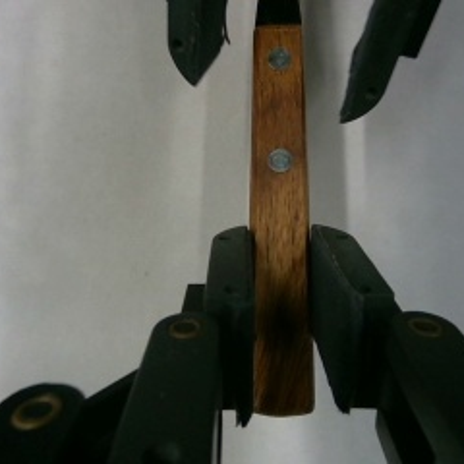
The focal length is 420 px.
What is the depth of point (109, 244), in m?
0.16
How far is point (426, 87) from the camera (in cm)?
14.3
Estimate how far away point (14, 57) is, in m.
0.17
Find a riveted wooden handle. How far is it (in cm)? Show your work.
Position in the image: (281, 184)
Edges: (250, 208), (308, 208)
Size in pixels = 308 - 250 = 58 px
Real size ≈ 1.2 cm
Distance = focal length * real size / size in pixels = 420 * 1.2 / 58 = 8.7 cm
